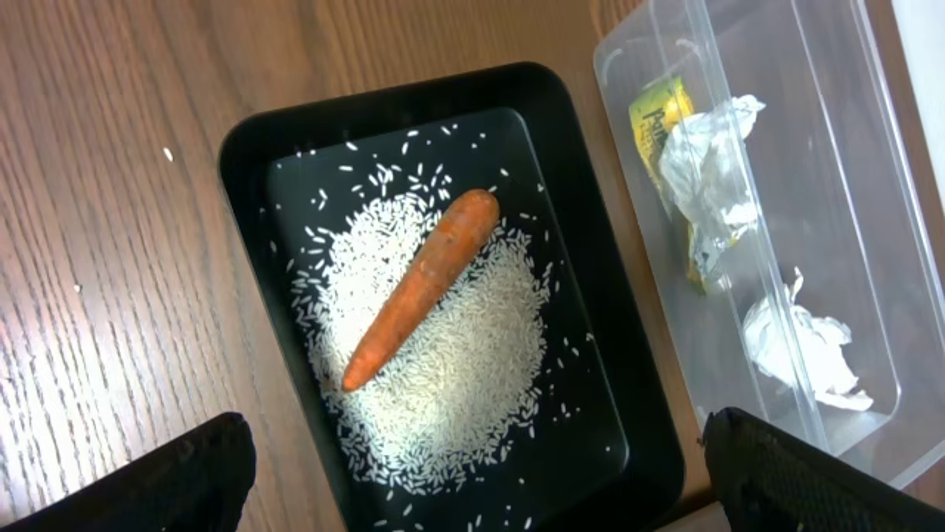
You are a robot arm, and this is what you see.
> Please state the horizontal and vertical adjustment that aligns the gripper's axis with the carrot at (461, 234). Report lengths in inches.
To center the carrot at (461, 234) on the tool axis, the gripper moves 0.3 in to the left and 1.0 in down.
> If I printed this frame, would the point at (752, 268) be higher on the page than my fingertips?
Yes.
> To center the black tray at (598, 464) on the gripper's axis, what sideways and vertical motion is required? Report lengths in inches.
It's 3.1 in to the right and 7.0 in down.
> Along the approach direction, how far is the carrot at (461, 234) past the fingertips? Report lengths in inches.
Roughly 6.6 in ahead of the tips.
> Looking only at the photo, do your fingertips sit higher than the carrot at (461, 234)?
No.
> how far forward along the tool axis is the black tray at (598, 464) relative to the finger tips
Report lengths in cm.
Around 14.9 cm to go.
